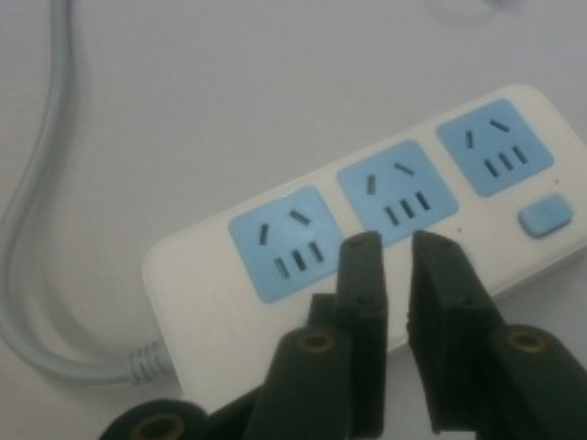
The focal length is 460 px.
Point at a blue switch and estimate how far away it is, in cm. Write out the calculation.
Location: (546, 214)
Opposite edges: (522, 228), (567, 205)
Size in the image = sqrt((567 - 522)**2 + (228 - 205)**2) = 51 px
True size ~ 1.8 cm
Distance from the camera = focal length * true size / size in the image = 460 * 1.8 / 51 = 16.2 cm
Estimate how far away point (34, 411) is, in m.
0.165
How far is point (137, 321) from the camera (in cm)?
17.7
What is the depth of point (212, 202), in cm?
19.6
